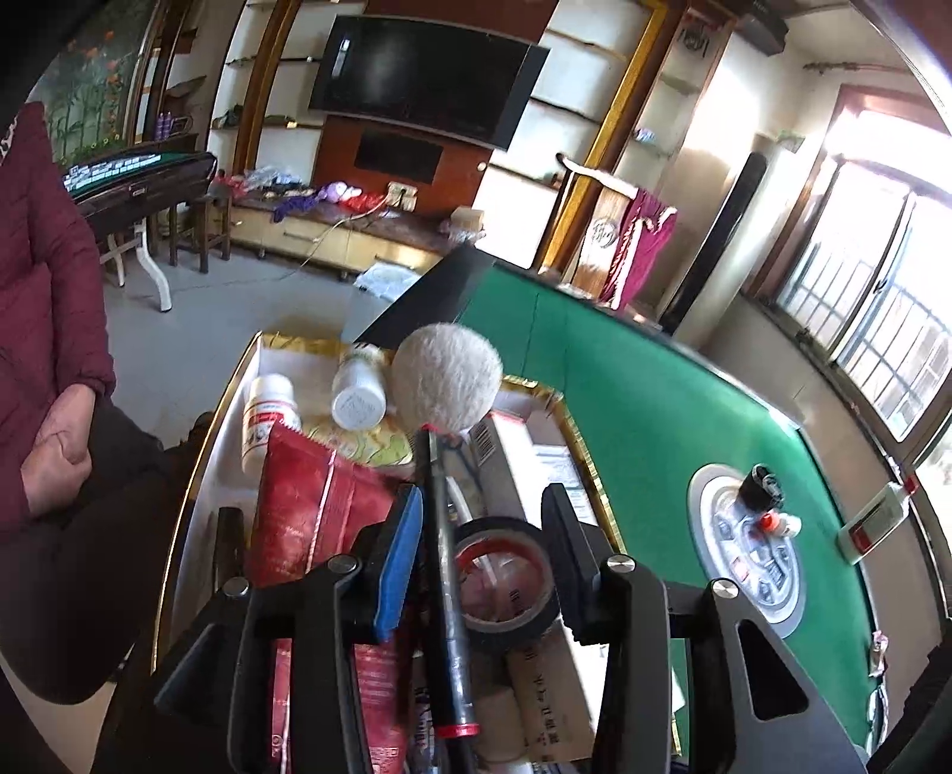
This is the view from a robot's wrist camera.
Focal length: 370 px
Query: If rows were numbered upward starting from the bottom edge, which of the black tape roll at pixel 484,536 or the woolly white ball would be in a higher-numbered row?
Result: the woolly white ball
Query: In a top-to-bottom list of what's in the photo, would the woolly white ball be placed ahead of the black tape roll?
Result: yes
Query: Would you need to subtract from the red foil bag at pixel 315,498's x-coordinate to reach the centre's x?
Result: no
